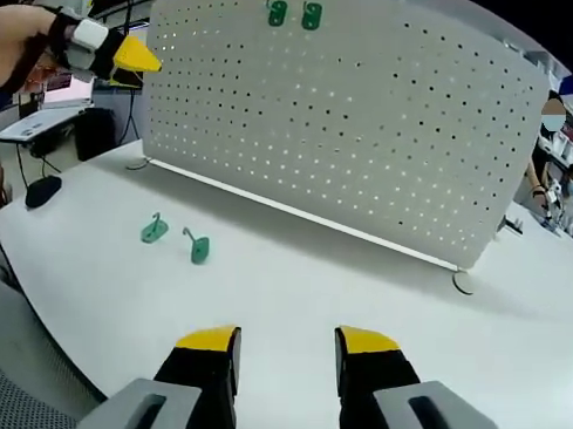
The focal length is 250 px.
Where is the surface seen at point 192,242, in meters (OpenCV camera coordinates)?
(-0.125, 0.037, 0.314)

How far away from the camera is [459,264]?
35.0 cm

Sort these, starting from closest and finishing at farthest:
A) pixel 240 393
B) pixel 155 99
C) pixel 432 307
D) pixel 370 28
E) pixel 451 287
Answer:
pixel 240 393 < pixel 370 28 < pixel 432 307 < pixel 451 287 < pixel 155 99

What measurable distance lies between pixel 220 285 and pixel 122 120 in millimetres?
2452

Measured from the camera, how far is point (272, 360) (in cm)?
20.4

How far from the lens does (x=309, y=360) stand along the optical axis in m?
0.209

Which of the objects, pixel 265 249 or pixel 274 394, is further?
pixel 265 249

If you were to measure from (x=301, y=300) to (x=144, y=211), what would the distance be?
10.96 inches

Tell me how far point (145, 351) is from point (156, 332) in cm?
2.4

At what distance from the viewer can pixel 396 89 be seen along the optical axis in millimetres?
275

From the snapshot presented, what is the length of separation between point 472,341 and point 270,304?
0.927 ft

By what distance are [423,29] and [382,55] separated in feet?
0.243

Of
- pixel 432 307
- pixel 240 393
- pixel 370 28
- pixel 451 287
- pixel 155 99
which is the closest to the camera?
pixel 240 393

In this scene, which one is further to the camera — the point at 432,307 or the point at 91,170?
the point at 91,170

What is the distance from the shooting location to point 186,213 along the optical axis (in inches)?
14.61

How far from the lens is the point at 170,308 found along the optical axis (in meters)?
0.227

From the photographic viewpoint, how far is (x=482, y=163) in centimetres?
26.9

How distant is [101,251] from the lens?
0.861 ft

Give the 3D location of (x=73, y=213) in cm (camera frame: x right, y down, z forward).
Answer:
(-36.1, 0.0, 30.4)

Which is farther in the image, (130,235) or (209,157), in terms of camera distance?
(209,157)

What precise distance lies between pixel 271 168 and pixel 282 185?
3.5 centimetres

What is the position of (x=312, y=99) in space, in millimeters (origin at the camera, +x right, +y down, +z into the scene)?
(37, -163, 323)

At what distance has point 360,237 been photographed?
0.397 metres
